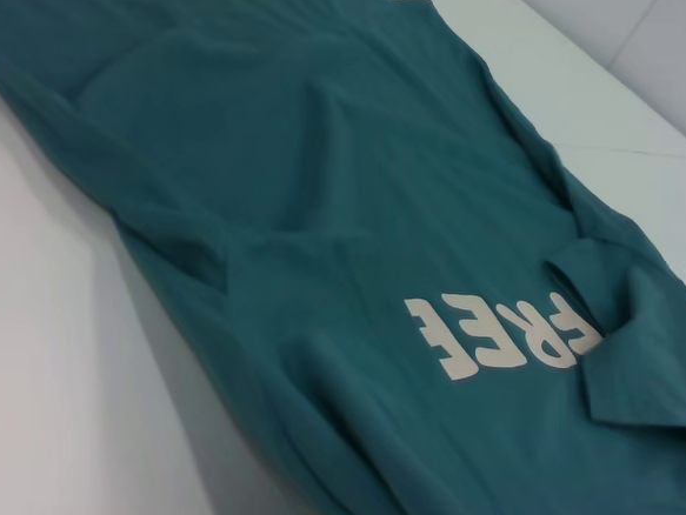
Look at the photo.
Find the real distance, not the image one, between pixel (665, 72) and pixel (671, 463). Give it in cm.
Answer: They're about 71.0 cm apart.
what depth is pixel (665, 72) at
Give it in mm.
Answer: 936 mm, roughly.
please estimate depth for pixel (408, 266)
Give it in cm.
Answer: Its depth is about 40.5 cm.
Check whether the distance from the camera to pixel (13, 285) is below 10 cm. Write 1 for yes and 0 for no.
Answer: 0
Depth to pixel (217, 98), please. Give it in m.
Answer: Maybe 0.459 m.
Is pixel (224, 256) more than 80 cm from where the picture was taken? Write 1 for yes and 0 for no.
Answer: 0
